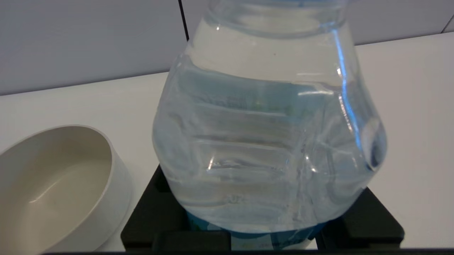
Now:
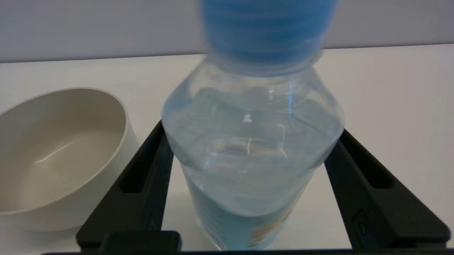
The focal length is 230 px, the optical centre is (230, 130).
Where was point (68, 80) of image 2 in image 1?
[54, 111]
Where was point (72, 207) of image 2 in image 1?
[69, 248]
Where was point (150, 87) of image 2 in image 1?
[134, 110]
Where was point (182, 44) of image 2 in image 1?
[162, 63]
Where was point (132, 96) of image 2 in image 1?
[118, 122]
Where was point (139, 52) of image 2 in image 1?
[120, 75]
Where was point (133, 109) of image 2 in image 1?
[120, 135]
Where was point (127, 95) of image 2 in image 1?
[113, 121]
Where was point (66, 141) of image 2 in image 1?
[58, 177]
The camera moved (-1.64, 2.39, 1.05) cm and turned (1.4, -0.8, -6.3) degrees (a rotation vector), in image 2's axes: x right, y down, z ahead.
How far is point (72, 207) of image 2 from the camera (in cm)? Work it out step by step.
Same point in image 1: (69, 248)
Lens distortion: small
Corrected for the turn = (69, 248) rotated by (-1.4, 0.8, 6.3) degrees = (60, 236)
Parallax in y = 236 - 207 = 29 px
Pixels from centre = 236 - 130 = 106 px
Depth = (focal length * move down - pixels from centre * move ahead) / parallax = (230 * 2.39 - 106 * 1.05) / 29 = (549.7 - 111.3) / 29 = 438.4 / 29 = 15.1 cm
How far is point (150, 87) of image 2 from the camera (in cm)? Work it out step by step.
Same point in image 1: (134, 110)
Lens distortion: small
Corrected for the turn = (134, 110) rotated by (-1.4, 0.8, 6.3) degrees = (140, 106)
Parallax in y = 106 - 87 = 19 px
Pixels from centre = 106 - 130 = -24 px
Depth = (focal length * move down - pixels from centre * move ahead) / parallax = (230 * 2.39 - (-24) * 1.05) / 19 = (549.7 - (-25.2)) / 19 = 574.9 / 19 = 30.3 cm
